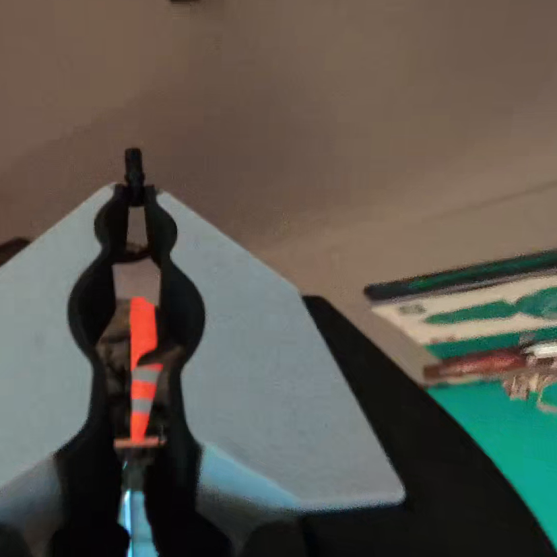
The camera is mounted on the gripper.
Question: How long would a straight line from the small black pin near (133,166) to pixel (288,79) be?
Answer: 65 mm

Question: How far away does pixel (373,430) sit from the point where this was shot?
Answer: 78 mm

Question: In this picture, how far from the camera is the small black pin near (133,166)?
Answer: 146 mm

Question: the camera and pixel (268,401) less than 54 mm apart?
Answer: No

Question: how far between pixel (42,149) and pixel (74,273)
Answer: 120 mm

Question: Say whether pixel (265,137) sits closer to the lens than pixel (288,79) does.
Answer: No

Question: Please give distance of pixel (268,401) from pixel (373,430).
Answer: 14 mm

Question: What's the camera depth reading for pixel (74,273)?
Answer: 95 mm

